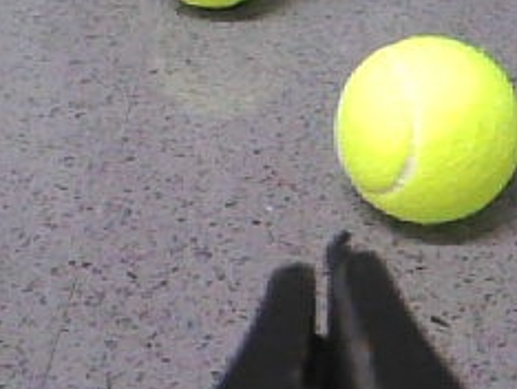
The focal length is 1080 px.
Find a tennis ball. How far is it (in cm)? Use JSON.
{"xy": [431, 124], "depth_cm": 36.3}
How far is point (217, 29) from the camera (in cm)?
52.6
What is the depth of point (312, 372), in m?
0.091
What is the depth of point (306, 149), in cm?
43.7
